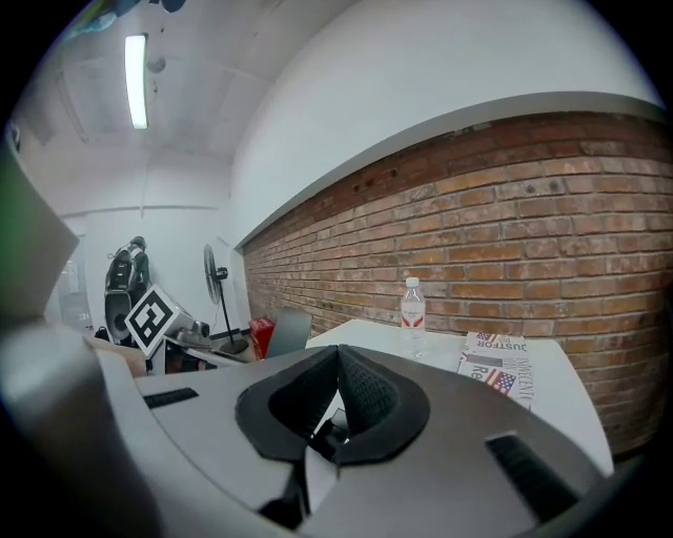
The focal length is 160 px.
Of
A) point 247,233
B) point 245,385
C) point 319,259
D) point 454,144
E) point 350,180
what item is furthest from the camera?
point 247,233

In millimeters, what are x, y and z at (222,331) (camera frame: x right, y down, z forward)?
(-1872, 1044, 2157)

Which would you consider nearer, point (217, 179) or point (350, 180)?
point (350, 180)

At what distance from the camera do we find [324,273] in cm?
92.8

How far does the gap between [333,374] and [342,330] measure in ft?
1.947

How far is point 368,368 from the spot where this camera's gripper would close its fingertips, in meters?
0.044

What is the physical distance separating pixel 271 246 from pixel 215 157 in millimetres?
2446

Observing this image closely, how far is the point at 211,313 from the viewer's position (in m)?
2.081

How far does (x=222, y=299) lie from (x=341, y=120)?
2.301 metres

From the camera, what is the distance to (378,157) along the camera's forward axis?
53.9 cm

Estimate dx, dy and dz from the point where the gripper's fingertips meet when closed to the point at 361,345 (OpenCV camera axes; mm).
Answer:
(89, 215, 406)

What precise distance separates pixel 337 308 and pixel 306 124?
1065 millimetres

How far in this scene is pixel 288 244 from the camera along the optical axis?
1.218 meters

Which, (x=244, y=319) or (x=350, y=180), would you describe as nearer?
(x=350, y=180)

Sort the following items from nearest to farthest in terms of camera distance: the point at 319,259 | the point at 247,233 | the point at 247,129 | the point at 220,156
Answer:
1. the point at 319,259
2. the point at 247,233
3. the point at 247,129
4. the point at 220,156

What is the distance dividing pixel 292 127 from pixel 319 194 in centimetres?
51.3

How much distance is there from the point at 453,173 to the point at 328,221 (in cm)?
62.9

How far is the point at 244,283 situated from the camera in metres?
2.422

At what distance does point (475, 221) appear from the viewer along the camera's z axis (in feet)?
1.285

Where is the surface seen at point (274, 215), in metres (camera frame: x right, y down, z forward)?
(-0.475, -0.393, 1.133)

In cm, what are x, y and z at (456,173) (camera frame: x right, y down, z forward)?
(39.5, -31.1, 40.8)

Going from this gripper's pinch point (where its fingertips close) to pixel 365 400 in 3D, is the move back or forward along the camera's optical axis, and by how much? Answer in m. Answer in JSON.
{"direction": "back", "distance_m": 0.041}

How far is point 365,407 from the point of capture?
6.4 cm

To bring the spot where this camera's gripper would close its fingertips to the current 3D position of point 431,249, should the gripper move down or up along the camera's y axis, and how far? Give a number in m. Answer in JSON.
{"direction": "up", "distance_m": 0.115}

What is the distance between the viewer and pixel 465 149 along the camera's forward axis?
369 mm

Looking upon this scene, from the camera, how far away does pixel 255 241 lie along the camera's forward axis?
1.849m
